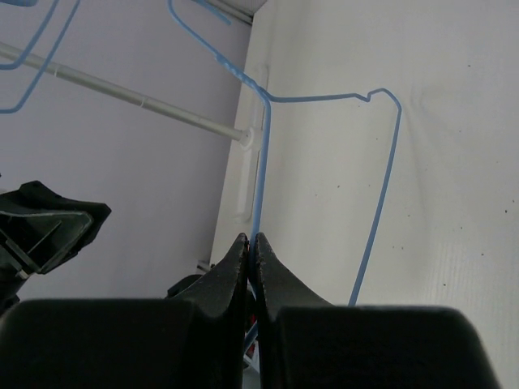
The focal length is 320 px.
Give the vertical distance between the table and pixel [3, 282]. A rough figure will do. 378 millimeters
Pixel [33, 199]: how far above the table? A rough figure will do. 366 millimeters
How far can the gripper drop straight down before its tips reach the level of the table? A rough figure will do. 252 millimeters
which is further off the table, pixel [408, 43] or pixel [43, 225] pixel [43, 225]
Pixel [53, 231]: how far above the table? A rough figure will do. 338 millimeters
